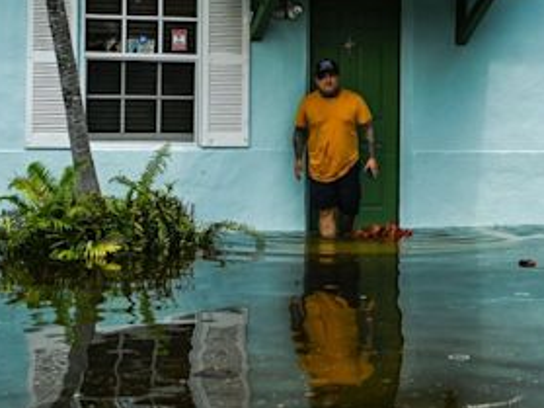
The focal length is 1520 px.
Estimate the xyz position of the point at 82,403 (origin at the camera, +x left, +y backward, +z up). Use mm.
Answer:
(901, -7411, -949)

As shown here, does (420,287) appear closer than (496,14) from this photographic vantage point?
Yes

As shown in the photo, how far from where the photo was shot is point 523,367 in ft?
27.1

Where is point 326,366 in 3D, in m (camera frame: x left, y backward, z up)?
(-0.30, -8.33, -0.88)

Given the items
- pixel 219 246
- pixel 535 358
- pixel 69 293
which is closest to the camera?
pixel 535 358

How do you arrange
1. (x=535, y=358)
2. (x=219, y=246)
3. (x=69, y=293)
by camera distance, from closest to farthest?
(x=535, y=358)
(x=69, y=293)
(x=219, y=246)

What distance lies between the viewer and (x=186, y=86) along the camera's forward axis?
46.6 ft

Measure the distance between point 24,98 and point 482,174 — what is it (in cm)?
447

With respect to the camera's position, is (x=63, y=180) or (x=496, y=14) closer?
(x=63, y=180)

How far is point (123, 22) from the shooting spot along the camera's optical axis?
14.0 meters

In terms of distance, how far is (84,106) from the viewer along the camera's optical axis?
13.9 meters

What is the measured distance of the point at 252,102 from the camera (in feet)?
46.8

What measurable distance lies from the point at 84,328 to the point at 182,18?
5252 mm

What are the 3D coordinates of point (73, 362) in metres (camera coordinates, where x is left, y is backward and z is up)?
(1.08, -8.44, -0.86)

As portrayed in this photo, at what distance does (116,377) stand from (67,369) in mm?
343

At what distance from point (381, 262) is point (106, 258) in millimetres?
2269

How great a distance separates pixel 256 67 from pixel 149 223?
239 cm

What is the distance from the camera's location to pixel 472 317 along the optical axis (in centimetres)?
999

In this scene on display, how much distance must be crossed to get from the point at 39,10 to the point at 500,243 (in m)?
4.67

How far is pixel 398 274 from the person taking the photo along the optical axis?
1196 cm

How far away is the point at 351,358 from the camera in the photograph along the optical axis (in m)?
8.57

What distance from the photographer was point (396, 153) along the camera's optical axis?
579 inches

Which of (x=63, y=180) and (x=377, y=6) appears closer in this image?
(x=63, y=180)
